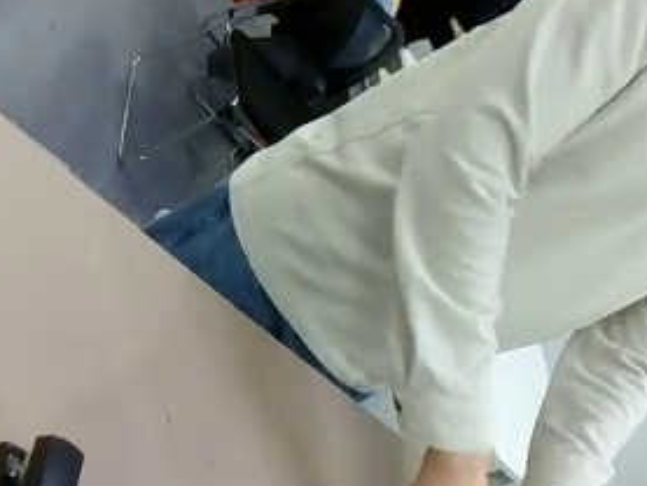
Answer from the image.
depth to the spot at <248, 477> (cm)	71.9
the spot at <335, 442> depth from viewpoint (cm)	89.5
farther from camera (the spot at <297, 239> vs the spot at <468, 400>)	spot at <297, 239>
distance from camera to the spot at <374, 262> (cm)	87.6
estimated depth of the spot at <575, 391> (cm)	90.0
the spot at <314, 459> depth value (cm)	83.8
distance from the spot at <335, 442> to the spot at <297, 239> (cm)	22.4
